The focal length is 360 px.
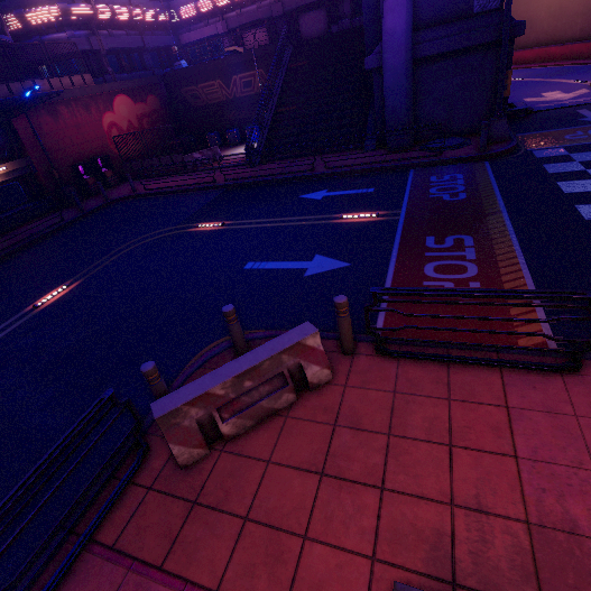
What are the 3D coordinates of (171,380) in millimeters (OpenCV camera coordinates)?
(-2299, 1554, 6525)

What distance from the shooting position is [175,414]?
452 cm

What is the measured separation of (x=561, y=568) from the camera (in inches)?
132

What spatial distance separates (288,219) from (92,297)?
6651 mm

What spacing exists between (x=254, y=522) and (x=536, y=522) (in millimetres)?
2836

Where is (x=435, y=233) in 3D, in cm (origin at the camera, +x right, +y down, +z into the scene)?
(361, -162, 947)

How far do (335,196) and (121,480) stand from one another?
447 inches

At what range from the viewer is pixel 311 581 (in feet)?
11.6

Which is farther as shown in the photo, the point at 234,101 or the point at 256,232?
the point at 234,101

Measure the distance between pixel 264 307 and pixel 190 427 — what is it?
3.71 meters

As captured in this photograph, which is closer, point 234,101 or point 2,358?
point 2,358

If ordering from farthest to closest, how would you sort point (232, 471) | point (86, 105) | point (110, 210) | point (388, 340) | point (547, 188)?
point (86, 105), point (110, 210), point (547, 188), point (388, 340), point (232, 471)

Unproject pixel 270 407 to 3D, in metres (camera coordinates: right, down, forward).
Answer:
(-0.37, 1.59, 5.15)

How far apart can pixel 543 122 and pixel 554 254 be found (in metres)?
12.7

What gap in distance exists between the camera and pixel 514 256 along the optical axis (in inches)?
312

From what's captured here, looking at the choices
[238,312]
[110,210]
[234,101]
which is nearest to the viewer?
[238,312]

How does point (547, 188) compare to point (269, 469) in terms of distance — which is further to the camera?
point (547, 188)

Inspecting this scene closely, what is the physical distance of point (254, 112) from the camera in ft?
91.1

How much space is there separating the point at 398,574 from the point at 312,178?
15.0 meters

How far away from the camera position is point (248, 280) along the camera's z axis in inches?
362

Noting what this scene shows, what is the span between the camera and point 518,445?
169 inches

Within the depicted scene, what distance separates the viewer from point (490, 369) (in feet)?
17.3

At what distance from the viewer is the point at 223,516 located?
416cm
